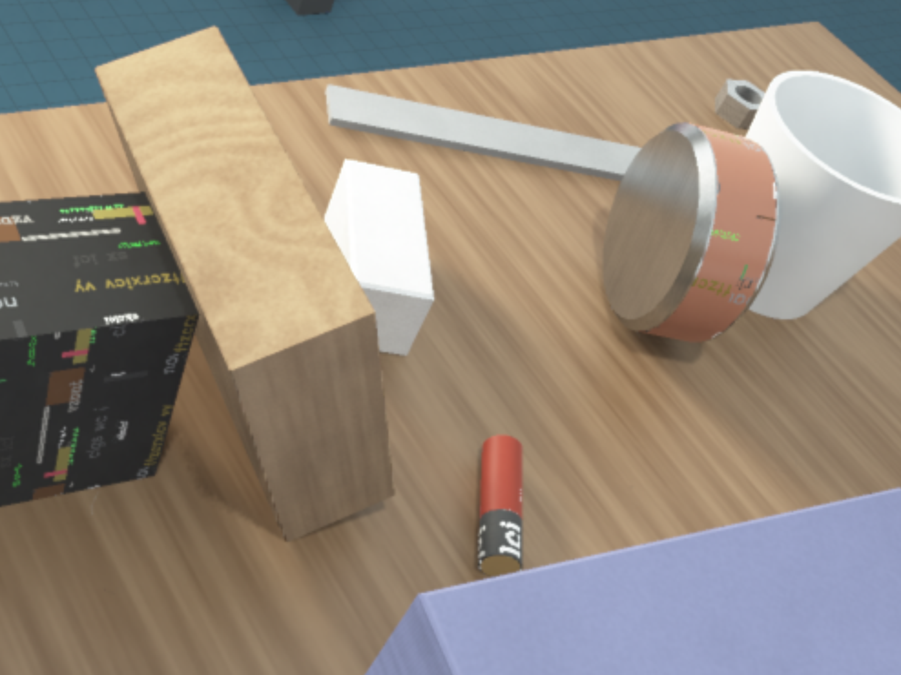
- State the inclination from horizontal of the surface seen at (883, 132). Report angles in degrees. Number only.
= 81
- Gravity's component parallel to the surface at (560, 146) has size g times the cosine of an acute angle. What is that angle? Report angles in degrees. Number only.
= 90
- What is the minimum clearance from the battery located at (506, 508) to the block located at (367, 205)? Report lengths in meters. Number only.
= 0.05
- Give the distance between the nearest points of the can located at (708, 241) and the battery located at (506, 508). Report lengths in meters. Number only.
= 0.08
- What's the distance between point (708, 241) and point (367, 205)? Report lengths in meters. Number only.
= 0.13
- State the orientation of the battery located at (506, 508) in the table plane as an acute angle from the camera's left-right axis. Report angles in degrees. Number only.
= 87
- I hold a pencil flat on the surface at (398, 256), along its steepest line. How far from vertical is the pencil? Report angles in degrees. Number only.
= 90
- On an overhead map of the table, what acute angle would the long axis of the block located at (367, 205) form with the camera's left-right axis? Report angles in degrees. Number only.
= 84
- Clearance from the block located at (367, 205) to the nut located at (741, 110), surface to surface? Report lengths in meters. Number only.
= 0.25
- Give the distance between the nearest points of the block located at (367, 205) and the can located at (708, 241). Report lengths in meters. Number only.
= 0.09
